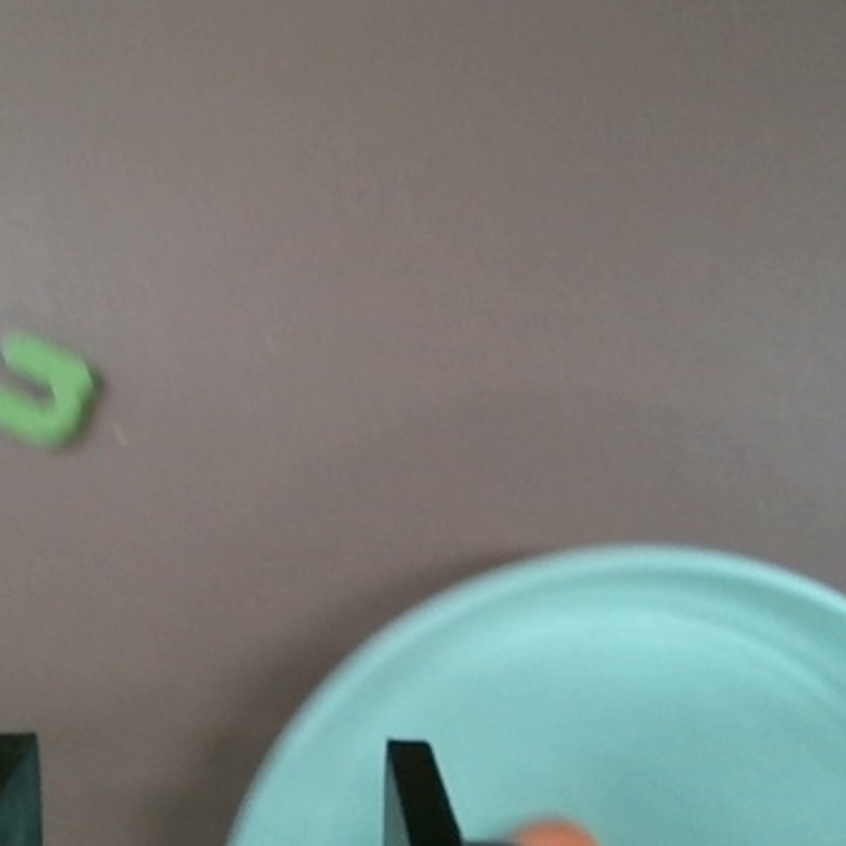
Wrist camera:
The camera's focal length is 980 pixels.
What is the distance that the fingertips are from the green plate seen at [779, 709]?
That's about 14.9 centimeters.
